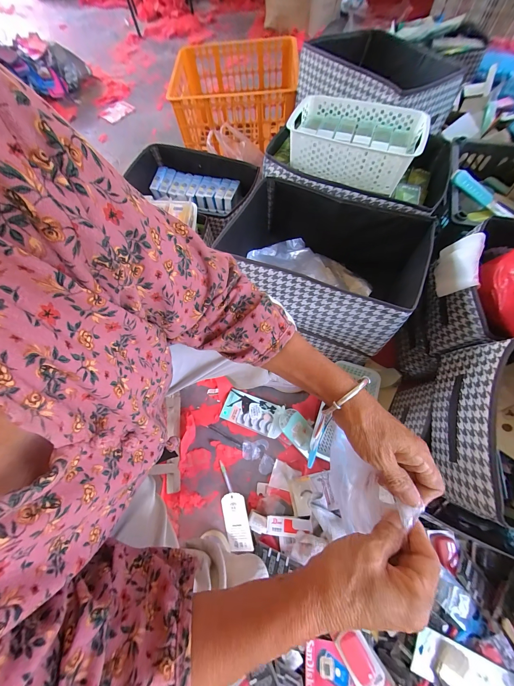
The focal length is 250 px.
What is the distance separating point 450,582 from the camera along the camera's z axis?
1.662ft

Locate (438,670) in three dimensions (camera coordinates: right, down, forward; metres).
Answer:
(0.318, 0.573, 0.446)

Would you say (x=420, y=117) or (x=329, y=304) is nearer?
(x=329, y=304)

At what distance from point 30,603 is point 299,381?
263 mm

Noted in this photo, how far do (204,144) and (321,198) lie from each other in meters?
0.743

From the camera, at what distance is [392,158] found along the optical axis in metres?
0.552

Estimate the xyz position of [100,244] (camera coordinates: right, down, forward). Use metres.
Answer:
(-0.093, -0.058, 0.151)

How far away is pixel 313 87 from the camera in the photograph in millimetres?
871

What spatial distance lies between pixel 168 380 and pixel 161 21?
2691 millimetres

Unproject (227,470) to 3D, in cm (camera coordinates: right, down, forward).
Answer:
(-8.2, 35.4, 70.6)

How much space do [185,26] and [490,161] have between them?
2074 millimetres

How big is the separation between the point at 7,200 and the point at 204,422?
68.9 cm

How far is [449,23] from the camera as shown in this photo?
1.302 m

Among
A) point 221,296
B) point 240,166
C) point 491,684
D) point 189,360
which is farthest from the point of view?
point 240,166

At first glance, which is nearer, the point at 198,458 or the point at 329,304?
the point at 329,304

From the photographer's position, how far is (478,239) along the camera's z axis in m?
0.522

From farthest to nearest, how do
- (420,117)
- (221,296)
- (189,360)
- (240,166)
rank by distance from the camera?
(240,166) > (420,117) > (189,360) > (221,296)

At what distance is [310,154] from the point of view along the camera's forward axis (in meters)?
0.604

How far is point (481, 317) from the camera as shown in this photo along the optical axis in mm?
489

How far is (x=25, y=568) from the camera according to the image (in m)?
0.176

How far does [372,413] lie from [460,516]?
52.6 centimetres

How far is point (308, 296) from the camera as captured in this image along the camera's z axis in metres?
0.534

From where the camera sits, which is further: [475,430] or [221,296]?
[475,430]
